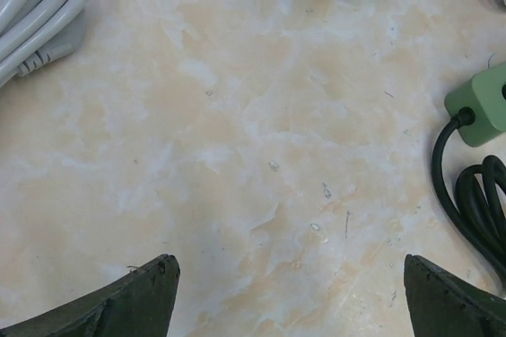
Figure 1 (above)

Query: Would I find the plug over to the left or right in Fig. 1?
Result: Left
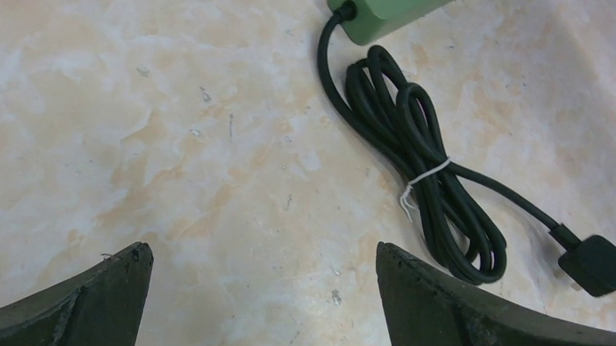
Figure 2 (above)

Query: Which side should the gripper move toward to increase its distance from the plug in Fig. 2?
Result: Left
